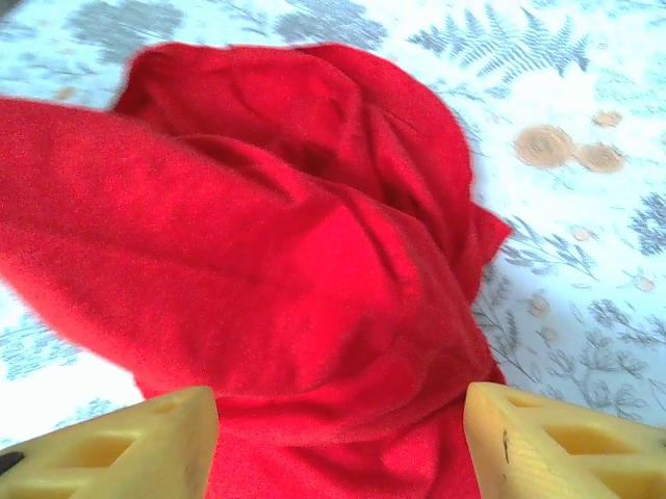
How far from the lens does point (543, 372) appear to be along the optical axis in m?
0.244

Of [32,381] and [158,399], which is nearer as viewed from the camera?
[158,399]

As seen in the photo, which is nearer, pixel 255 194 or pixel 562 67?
pixel 255 194

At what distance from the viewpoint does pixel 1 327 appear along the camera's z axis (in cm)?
31.1

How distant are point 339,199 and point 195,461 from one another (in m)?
0.119

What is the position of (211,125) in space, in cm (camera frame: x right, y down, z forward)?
(-11.0, -11.0, 35.9)

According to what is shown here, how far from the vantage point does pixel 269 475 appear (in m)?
0.216

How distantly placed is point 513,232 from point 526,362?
8.9 centimetres

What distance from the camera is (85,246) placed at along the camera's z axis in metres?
0.122

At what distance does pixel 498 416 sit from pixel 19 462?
0.081 meters

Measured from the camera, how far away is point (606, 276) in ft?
0.859

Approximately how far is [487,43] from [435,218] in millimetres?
218

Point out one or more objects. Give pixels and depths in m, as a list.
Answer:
- red cloth (292, 260): 0.163 m

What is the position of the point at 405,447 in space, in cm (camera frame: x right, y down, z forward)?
(3.7, 10.6, 21.5)

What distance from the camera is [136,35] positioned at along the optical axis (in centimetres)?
44.1

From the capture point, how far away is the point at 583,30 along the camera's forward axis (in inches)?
13.85

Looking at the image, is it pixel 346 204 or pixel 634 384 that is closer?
pixel 346 204

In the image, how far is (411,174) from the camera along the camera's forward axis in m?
0.258
